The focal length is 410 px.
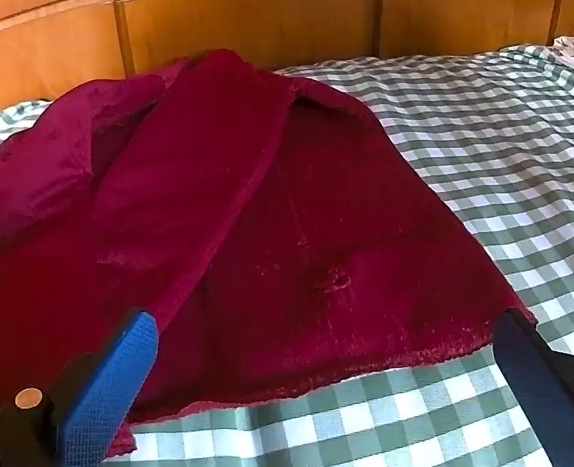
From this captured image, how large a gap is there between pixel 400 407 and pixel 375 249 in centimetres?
10.1

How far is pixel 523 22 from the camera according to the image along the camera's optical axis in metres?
0.636

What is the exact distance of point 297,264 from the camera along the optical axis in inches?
9.89

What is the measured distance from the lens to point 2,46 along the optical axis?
0.510 metres

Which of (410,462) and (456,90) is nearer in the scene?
(410,462)

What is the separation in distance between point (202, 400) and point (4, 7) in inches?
25.83

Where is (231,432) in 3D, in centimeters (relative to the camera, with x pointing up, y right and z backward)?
(-10.5, -3.1, -19.9)

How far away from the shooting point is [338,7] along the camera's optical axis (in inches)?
23.01

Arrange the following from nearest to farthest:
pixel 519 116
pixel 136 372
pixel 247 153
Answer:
pixel 136 372, pixel 247 153, pixel 519 116

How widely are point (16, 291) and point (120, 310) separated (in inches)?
3.18

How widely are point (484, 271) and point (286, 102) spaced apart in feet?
0.770

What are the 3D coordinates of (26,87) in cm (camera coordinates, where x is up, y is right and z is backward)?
(23.3, -44.7, -56.7)

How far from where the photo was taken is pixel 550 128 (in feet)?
1.414

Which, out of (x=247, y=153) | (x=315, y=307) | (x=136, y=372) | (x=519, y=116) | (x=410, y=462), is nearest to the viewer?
(x=136, y=372)

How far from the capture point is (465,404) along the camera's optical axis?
201mm

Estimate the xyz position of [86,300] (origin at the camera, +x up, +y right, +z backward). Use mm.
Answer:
(-40, -118, -220)

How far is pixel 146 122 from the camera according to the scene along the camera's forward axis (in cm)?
37.3

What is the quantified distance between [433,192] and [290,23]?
0.423 metres

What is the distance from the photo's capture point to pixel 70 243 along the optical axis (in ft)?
0.837

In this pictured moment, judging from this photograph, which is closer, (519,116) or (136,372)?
(136,372)

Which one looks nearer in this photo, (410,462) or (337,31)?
(410,462)

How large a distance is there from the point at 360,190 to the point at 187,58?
0.400m

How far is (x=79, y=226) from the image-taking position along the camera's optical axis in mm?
270
